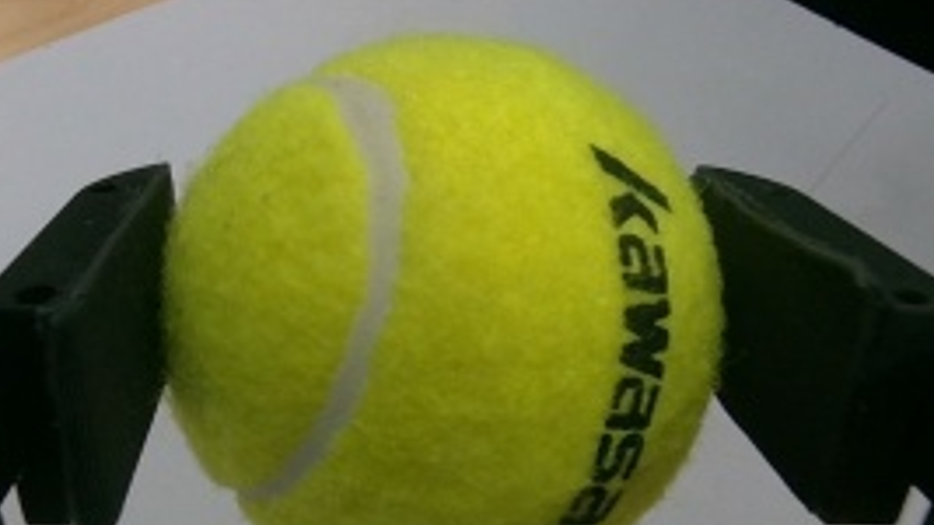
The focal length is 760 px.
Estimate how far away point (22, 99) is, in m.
0.330
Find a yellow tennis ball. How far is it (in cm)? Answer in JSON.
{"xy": [446, 306], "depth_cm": 7.6}
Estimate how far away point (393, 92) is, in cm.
8.3
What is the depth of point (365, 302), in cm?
7.7
